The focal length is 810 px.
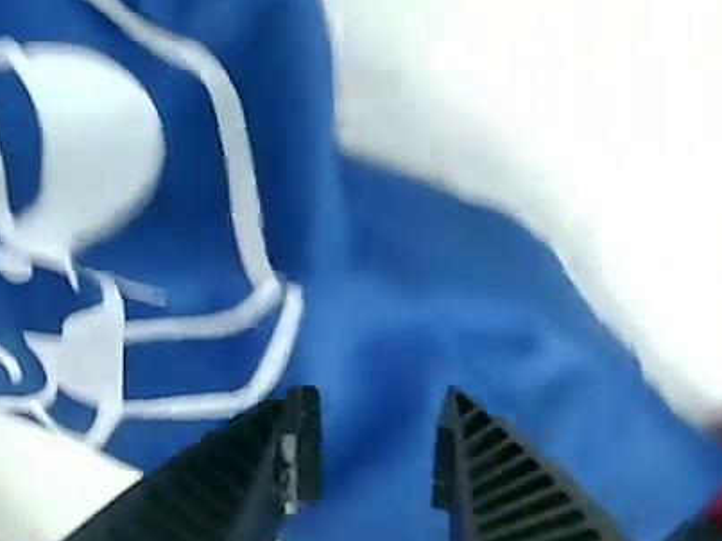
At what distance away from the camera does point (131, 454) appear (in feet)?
0.721

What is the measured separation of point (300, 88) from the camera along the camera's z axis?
0.543 ft

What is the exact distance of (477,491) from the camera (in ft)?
0.343

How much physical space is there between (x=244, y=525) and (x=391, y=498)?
11.8 cm

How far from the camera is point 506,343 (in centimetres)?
18.7

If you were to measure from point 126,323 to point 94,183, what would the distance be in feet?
0.120

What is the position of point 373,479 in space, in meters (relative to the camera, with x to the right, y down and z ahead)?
(0.003, 0.055, 0.212)

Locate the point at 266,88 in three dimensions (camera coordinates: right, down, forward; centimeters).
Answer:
(-2.0, -3.7, 16.7)

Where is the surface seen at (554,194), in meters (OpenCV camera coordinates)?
(0.041, -0.016, 0.175)

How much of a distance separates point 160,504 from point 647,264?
0.122 m

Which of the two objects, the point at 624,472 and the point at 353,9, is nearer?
the point at 353,9

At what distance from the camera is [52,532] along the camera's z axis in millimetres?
239

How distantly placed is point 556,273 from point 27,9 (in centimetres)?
12.4

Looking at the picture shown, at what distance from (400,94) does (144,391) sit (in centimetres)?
10.3

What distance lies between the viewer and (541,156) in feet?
0.561

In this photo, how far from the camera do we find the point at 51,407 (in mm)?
215

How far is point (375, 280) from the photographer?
181 millimetres

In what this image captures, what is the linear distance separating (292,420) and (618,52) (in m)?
0.095

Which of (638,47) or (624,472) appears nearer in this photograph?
(638,47)

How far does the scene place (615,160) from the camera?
170mm
